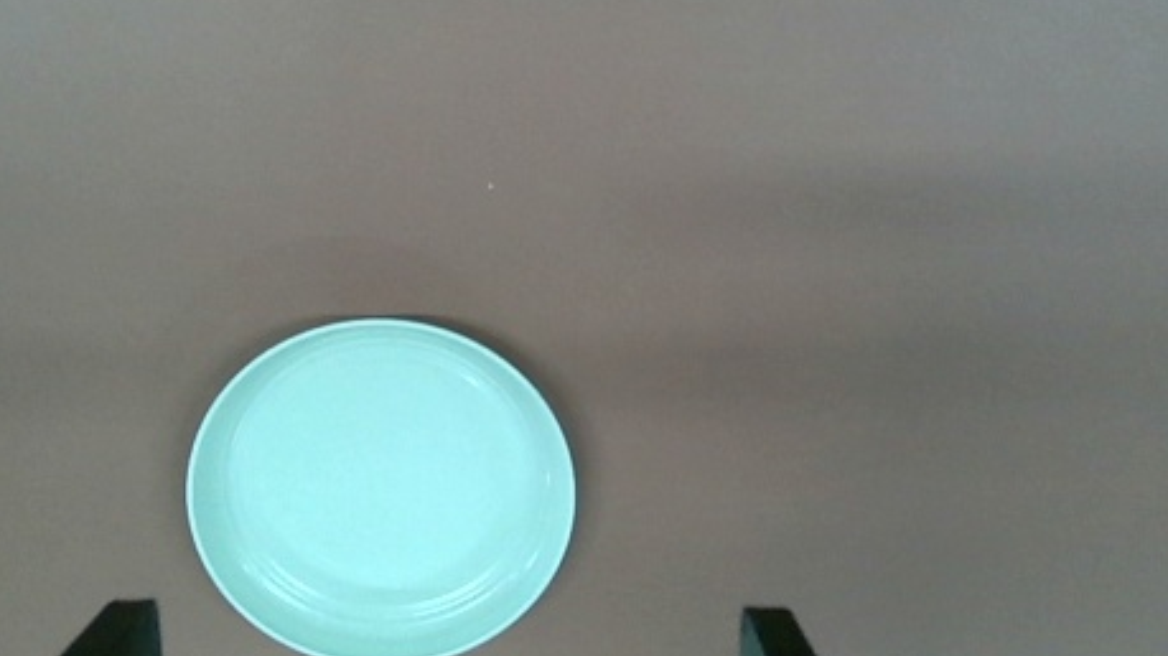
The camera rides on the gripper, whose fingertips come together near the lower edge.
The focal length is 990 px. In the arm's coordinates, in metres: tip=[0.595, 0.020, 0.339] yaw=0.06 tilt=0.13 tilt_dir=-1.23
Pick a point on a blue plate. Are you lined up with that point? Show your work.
Blue plate: pixel (380, 484)
Where the gripper would land: (472, 231)
Gap right in the picture ≈ -0.051 m
Gap up in the picture ≈ -0.136 m
Picture right, in the arm's axes = (cos(yaw), sin(yaw)) = (cos(0.06), sin(0.06)) = (0.998, 0.060)
Picture up, in the arm's axes = (-sin(yaw), cos(yaw)) = (-0.060, 0.998)
Move = gap right · picture right + gap up · picture up = -0.051 · (0.998, 0.060) + (-0.136) · (-0.060, 0.998) = (-0.043, -0.139) m
Target = tip + move = (0.595, 0.020) + (-0.043, -0.139) = (0.552, -0.119) m
Length of the move = √((-0.043)² + (-0.139)²) = 0.145 m
Lined up (within 0.02 m)? 0.145 ≥ 0.02, so no
